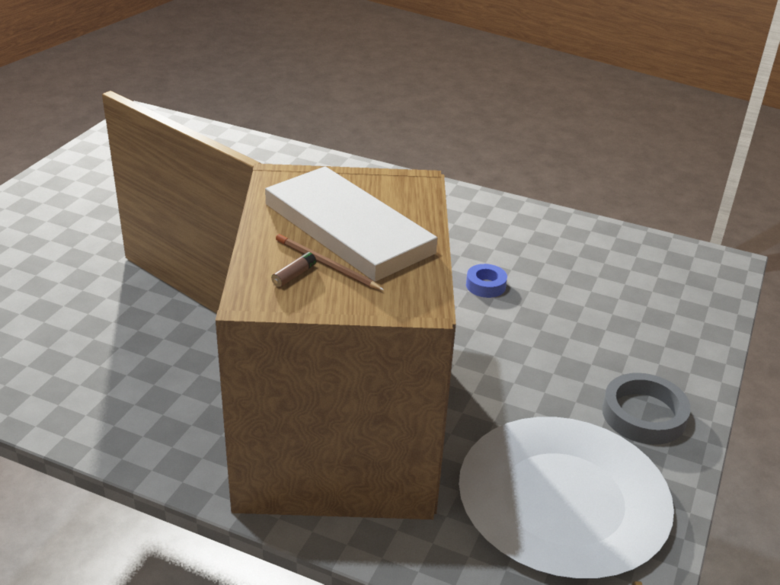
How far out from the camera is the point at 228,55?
4161mm

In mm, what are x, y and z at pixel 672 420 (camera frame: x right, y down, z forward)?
(333, 151, 1141)

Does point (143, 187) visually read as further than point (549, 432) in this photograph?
Yes

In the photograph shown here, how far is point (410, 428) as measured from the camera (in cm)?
95.7

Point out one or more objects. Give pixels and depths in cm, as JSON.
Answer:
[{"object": "plate", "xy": [566, 497], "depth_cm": 106.4}]

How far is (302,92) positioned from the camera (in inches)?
153.29

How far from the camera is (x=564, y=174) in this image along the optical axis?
3429 mm

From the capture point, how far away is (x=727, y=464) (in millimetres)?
2308

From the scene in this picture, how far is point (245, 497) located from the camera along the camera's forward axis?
101.7 centimetres

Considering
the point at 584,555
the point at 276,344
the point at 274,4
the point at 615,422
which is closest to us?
the point at 276,344

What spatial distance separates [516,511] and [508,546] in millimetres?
58

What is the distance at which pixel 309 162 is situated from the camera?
1.66 m

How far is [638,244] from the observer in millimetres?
1495

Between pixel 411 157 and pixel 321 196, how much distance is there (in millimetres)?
2498

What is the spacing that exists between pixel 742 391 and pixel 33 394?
6.290 feet

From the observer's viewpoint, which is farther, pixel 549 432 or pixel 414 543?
pixel 549 432

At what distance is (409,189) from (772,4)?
3.22 meters

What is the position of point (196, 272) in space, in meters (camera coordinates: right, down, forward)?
(-0.258, -0.027, 1.293)
